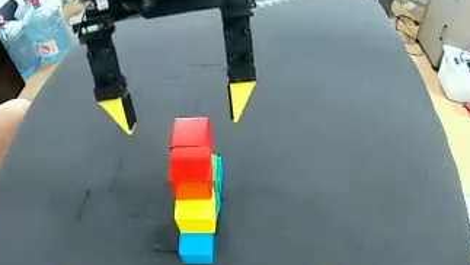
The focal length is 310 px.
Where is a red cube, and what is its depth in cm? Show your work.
Pixel: (191, 162)
Edges: (169, 165), (211, 165)
Span in pixels = 211 - 169 = 42 px
Physical span ≈ 3.2 cm
Distance from the camera = focal length * physical span / span in pixels = 310 * 3.2 / 42 = 23.6 cm
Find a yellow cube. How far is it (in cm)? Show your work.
Pixel: (194, 216)
Edges: (175, 213), (216, 213)
Span in pixels = 216 - 175 = 41 px
Physical span ≈ 3.2 cm
Distance from the camera = focal length * physical span / span in pixels = 310 * 3.2 / 41 = 24.2 cm
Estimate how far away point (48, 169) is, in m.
0.390
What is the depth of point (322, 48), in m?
0.475
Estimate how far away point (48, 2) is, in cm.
167.6
